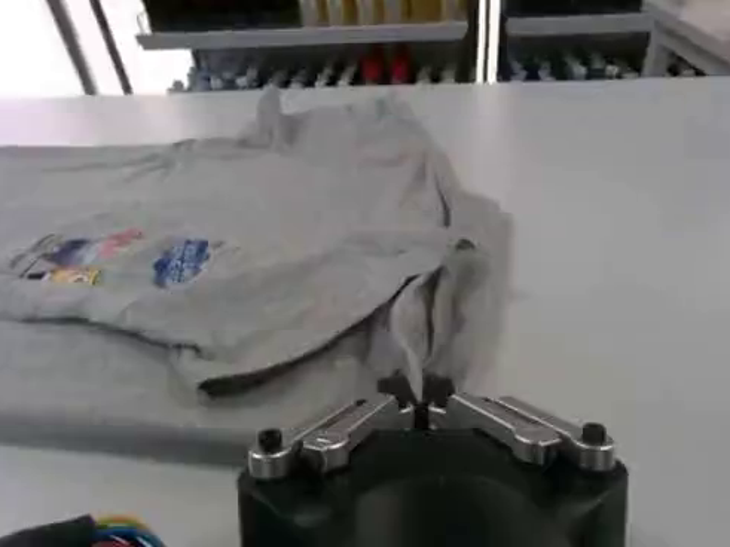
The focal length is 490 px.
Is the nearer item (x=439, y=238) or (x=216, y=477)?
(x=216, y=477)

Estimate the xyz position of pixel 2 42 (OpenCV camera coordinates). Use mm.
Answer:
(-1490, -951, 2157)

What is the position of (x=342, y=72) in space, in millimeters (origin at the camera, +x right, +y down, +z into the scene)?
(-64, -594, 1473)

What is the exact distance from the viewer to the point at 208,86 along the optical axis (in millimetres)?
1483

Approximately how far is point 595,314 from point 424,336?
110 mm

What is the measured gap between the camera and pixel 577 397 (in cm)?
23.1

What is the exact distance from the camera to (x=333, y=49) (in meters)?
1.522

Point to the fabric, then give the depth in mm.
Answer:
(222, 223), 381 mm

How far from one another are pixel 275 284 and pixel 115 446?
114 mm

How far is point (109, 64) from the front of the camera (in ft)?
6.926

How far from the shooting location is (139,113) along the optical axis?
62.9cm

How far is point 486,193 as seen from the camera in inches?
15.50

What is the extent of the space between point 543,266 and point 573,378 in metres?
0.094

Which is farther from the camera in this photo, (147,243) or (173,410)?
(147,243)

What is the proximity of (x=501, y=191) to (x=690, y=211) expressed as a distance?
14.1 centimetres

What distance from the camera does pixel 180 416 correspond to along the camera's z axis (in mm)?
226

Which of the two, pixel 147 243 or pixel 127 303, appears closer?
pixel 127 303

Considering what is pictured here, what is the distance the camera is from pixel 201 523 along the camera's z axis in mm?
205
